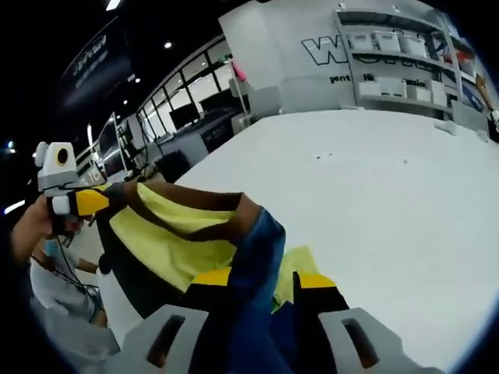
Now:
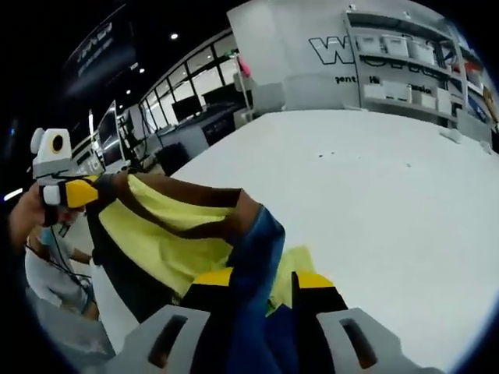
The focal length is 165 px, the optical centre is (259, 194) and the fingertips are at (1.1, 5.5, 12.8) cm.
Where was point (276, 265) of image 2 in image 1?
[278, 265]
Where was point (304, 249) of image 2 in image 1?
[306, 250]
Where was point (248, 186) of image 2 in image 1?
[248, 190]
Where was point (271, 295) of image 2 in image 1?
[275, 293]
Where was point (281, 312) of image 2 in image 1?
[286, 309]
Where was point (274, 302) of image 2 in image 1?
[278, 300]
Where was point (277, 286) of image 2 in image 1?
[280, 285]
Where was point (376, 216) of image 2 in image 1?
[374, 214]
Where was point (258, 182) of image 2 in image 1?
[258, 186]
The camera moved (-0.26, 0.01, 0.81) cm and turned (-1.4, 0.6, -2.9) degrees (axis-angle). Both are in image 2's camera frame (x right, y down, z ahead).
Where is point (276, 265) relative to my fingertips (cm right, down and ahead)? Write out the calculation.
Same point in image 1: (278, 265)
Lens distortion: small
Without the rotation = (278, 265) rotated by (1.4, -0.6, 2.9) degrees = (273, 261)
Disparity in y = 261 - 265 = -4 px, too small to triangulate
Estimated depth ≈ 12.7 cm
Right of the camera ≈ 1.4 cm
Down from the camera ≈ 5.8 cm
From the fingertips = (right, down, depth) - fingertips = (1.4, 5.8, 12.7) - (1.1, 5.5, 12.8) = (0.3, 0.3, -0.1) cm
Between the fingers? yes
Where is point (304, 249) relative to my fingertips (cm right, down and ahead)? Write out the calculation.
Same point in image 1: (306, 250)
Lens distortion: small
Without the rotation = (306, 250) rotated by (1.4, -0.6, 2.9) degrees = (301, 248)
Disparity in x = 301 - 304 = -3 px, too small to triangulate
Estimated depth ≈ 19.5 cm
Right of the camera ≈ 5.7 cm
Down from the camera ≈ 6.9 cm
From the fingertips = (right, down, depth) - fingertips = (5.7, 6.9, 19.5) - (1.1, 5.5, 12.8) = (4.6, 1.4, 6.7) cm
Between the fingers? no
